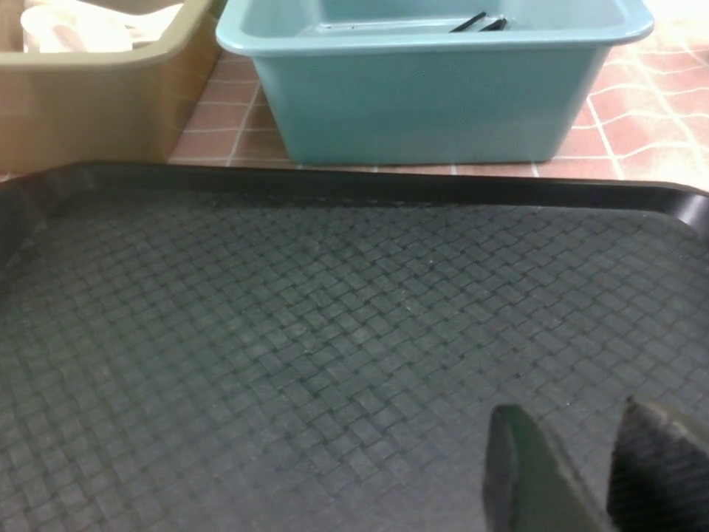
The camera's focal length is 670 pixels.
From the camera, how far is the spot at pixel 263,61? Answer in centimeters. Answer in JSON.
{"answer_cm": 36.6}

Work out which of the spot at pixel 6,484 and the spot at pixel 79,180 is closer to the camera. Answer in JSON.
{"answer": "spot at pixel 6,484"}

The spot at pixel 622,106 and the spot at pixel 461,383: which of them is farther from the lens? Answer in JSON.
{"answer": "spot at pixel 622,106"}

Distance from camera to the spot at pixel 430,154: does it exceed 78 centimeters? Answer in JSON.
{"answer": false}

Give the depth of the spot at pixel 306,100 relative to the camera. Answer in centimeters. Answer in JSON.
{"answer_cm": 38.9}

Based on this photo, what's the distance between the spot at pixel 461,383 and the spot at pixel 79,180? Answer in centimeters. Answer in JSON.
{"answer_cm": 27.1}

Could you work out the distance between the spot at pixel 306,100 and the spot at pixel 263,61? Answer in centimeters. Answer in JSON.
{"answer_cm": 3.5}

